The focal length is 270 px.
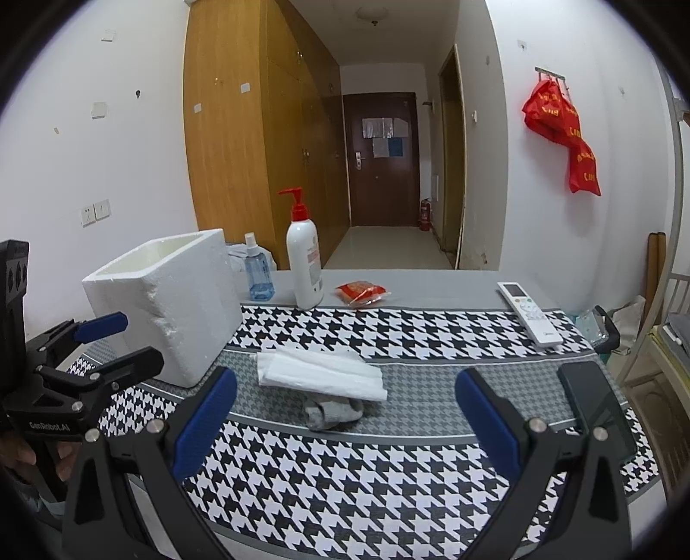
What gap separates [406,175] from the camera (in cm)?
344.8

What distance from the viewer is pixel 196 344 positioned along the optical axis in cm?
29.7

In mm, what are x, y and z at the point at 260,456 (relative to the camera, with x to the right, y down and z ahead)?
(-81, 156, 208)

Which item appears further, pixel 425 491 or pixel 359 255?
pixel 359 255

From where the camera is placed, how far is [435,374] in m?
0.293

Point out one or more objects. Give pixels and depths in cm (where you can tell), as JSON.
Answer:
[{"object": "grey sock", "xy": [330, 414], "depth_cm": 22.3}, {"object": "white remote", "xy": [528, 312], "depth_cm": 34.5}, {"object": "folded white cloth", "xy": [319, 373], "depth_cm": 24.4}, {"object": "red packet", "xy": [361, 292], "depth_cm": 43.5}, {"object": "dark phone", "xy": [597, 407]}, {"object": "white pump bottle", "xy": [304, 263], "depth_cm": 41.0}]

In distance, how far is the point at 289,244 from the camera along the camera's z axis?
39.7cm

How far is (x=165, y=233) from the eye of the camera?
1268mm

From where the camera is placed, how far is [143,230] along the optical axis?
3.583 ft

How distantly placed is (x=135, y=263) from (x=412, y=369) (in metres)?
0.452

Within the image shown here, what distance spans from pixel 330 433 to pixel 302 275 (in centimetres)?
25.3

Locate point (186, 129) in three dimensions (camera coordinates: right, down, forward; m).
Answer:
(-1.024, -1.058, 1.233)

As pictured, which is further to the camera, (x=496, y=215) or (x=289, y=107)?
(x=289, y=107)

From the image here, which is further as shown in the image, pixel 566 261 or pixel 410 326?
pixel 566 261

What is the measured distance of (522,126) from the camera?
866mm

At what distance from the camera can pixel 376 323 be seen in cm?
39.7

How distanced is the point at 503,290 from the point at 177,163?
5.811ft

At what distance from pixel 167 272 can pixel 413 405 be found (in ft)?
1.000
